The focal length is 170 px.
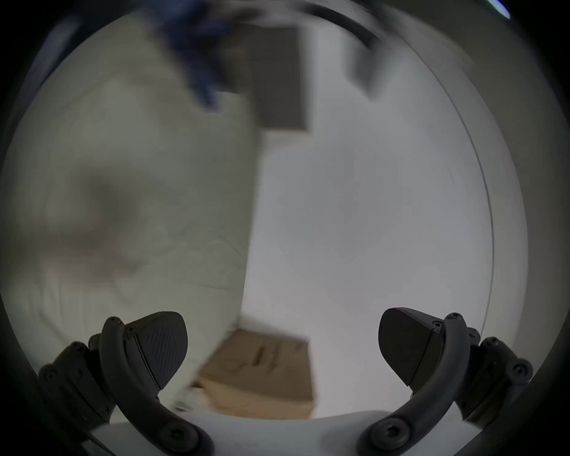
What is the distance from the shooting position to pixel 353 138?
1.31 m

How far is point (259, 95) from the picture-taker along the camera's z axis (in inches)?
30.52

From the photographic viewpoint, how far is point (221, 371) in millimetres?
566

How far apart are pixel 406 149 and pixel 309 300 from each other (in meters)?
1.59

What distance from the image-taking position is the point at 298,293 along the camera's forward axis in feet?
3.56

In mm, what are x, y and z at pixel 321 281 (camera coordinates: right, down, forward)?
(239, 356, 1098)

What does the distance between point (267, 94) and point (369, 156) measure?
94.2cm

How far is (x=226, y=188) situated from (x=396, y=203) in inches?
48.79

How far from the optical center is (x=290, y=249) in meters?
1.15

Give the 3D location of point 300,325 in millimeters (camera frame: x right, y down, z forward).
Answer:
(100, 649, 1035)

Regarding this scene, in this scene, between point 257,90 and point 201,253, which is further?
point 257,90

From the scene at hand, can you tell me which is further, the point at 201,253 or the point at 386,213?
the point at 386,213

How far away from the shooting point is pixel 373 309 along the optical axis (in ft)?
3.39

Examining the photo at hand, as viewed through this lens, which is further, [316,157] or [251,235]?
[316,157]

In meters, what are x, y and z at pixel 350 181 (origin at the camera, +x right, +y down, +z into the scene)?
(0.500, -0.349, 1.229)

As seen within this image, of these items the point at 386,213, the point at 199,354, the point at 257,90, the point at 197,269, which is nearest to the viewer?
the point at 197,269

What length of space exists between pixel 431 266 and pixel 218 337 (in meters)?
1.62

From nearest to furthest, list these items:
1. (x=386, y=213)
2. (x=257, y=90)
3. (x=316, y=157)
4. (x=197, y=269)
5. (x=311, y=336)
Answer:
(x=197, y=269) < (x=257, y=90) < (x=311, y=336) < (x=386, y=213) < (x=316, y=157)

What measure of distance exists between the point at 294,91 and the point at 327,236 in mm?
946

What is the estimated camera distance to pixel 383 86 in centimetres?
151.5

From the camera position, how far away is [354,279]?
42.87 inches

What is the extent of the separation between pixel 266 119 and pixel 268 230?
0.78 metres

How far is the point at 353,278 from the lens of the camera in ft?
3.58
